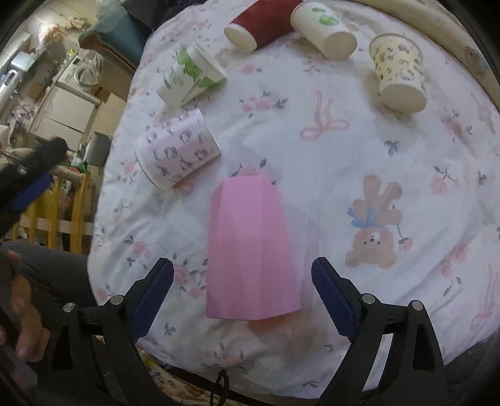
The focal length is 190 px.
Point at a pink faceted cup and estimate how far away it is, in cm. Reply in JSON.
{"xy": [252, 250], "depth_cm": 11.4}
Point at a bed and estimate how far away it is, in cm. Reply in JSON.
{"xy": [359, 162], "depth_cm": 14.5}
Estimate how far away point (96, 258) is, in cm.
21.7
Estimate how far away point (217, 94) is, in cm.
22.4
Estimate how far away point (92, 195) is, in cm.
124.4
